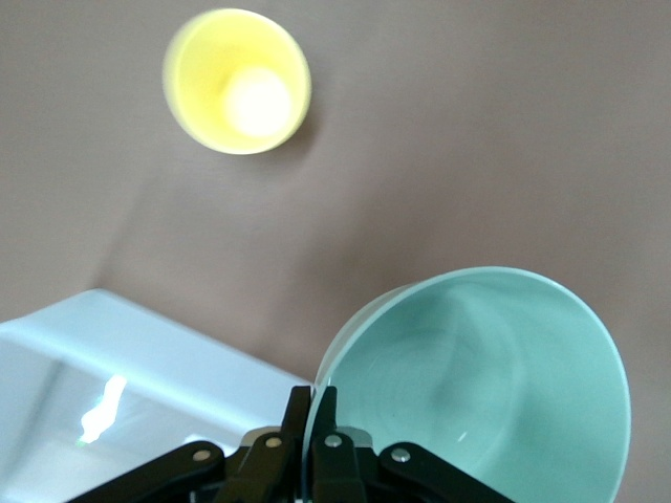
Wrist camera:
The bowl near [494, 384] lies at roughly 20 centimetres from the camera.
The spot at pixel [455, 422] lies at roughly 20 centimetres from the camera.
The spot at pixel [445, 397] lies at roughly 20 centimetres from the camera.
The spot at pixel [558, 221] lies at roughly 34 centimetres from the camera.
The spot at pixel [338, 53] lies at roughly 30 centimetres from the camera.
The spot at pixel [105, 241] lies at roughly 32 centimetres from the camera.
